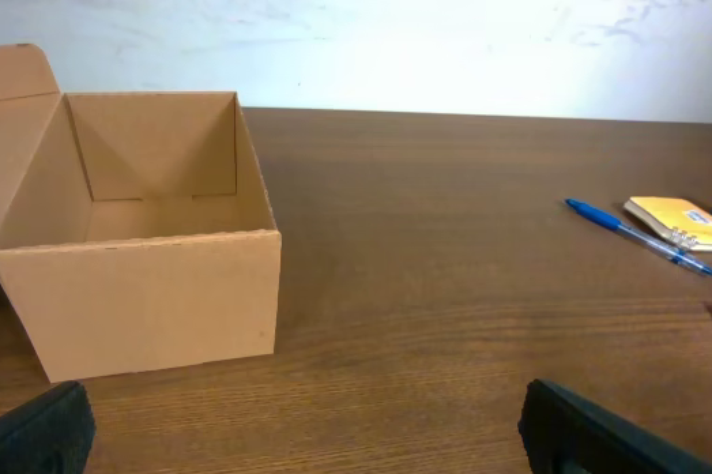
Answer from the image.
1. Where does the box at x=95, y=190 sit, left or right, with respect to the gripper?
Easy: left.
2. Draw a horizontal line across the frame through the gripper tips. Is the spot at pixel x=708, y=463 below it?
Yes.
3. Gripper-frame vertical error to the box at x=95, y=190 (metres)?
Move the gripper 0.054 metres down.
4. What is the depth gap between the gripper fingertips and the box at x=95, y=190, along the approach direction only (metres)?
I'd say 0.299 metres.
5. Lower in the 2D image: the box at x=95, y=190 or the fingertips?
In the 2D image, the fingertips appear lower than the box at x=95, y=190.
